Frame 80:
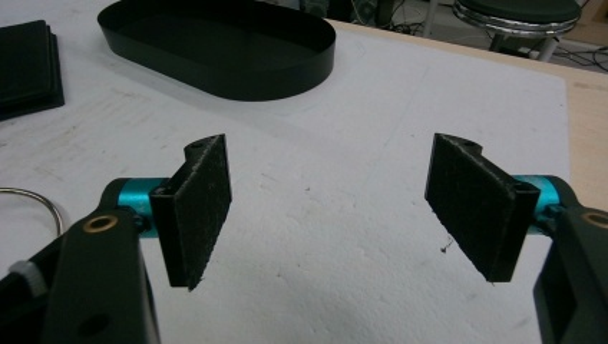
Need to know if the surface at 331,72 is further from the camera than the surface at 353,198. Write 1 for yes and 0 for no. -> 1
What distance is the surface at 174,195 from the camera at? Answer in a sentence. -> It's about 71 millimetres away.
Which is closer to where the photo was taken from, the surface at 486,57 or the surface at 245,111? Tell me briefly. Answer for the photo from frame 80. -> Going with the surface at 245,111.
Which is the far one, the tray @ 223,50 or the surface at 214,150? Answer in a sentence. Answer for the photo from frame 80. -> That would be the tray @ 223,50.
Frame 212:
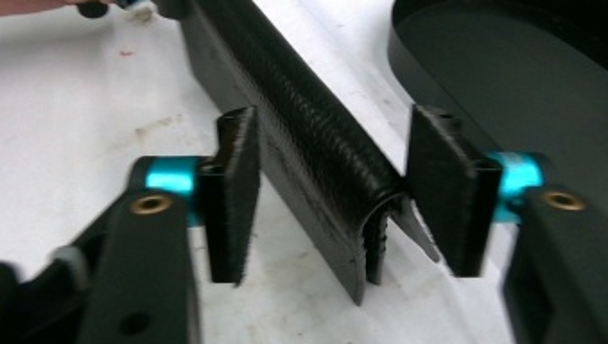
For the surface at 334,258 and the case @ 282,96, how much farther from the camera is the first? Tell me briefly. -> Roughly 24 millimetres.
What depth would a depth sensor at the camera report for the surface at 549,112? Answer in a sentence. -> I'd estimate 243 millimetres.
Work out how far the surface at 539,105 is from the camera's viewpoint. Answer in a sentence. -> It's about 247 millimetres away.
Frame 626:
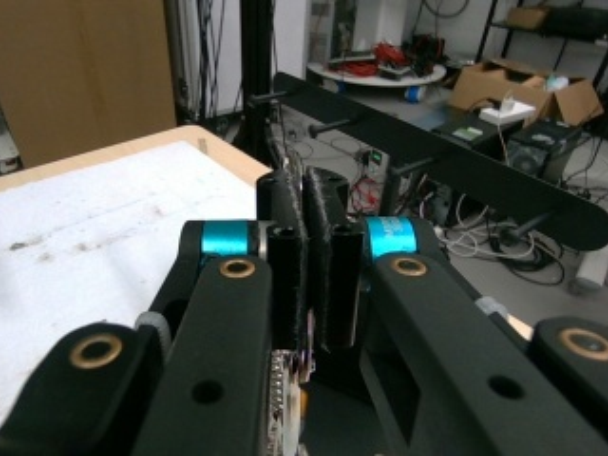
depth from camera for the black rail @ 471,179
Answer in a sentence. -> The black rail @ 471,179 sits about 237 millimetres away.
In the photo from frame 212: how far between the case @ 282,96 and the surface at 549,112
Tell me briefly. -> ~187 millimetres
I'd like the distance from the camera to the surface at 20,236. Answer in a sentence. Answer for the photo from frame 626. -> The camera is 444 millimetres from the surface at 20,236.
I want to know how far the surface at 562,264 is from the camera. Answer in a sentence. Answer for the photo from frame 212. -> It's about 61 millimetres away.
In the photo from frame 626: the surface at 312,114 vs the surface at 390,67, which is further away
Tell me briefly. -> Farther: the surface at 390,67
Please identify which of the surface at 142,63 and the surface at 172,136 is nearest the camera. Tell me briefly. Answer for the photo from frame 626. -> the surface at 172,136
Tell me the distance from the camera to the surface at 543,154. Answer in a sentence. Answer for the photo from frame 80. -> It's about 231 millimetres away.
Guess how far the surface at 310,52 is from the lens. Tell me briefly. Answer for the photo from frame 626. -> Estimated at 2858 millimetres.
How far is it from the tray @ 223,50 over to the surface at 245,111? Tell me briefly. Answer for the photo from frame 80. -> Best guess: 127 millimetres.
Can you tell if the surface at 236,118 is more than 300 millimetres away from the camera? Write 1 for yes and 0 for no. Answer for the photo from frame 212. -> 0
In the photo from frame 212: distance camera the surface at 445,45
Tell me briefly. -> Approximately 288 millimetres.
